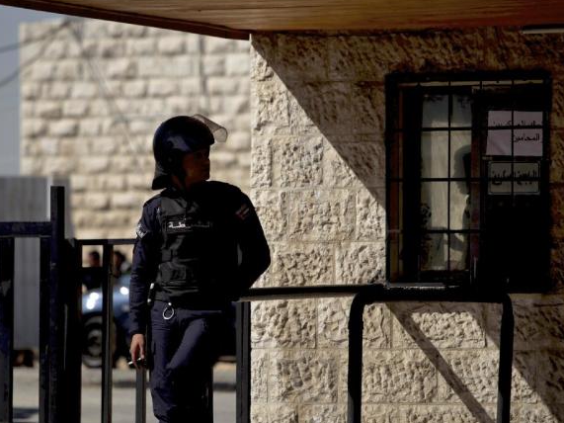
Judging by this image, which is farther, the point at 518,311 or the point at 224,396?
the point at 224,396

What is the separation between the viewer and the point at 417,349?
55.5ft

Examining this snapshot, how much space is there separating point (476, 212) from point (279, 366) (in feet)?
4.46

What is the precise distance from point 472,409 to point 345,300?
930mm

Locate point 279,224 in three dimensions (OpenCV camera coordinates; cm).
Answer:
(-2, 7, 1722)

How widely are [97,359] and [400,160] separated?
25084 millimetres

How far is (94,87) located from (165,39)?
178cm

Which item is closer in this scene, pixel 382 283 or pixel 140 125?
pixel 382 283

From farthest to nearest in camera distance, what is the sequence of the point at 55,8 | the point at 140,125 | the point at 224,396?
the point at 140,125
the point at 224,396
the point at 55,8

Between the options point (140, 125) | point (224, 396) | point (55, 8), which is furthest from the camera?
point (140, 125)

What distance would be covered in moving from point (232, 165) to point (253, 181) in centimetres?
3113

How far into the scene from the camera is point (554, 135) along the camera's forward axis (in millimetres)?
16644

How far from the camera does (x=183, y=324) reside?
1432 cm

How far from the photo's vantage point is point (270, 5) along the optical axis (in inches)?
591

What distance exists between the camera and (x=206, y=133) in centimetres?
1457

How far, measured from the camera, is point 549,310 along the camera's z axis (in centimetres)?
1665

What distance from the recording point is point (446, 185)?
56.8 ft

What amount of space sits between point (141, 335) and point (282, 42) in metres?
3.22

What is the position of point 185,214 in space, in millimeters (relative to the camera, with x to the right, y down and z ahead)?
(-438, 16, 14334)

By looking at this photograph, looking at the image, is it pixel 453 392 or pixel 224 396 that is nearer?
pixel 453 392

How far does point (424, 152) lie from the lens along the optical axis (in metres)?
17.3

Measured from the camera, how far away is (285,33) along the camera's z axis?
1717 cm

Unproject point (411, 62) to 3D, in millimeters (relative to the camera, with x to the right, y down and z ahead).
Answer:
(689, -791, 16893)
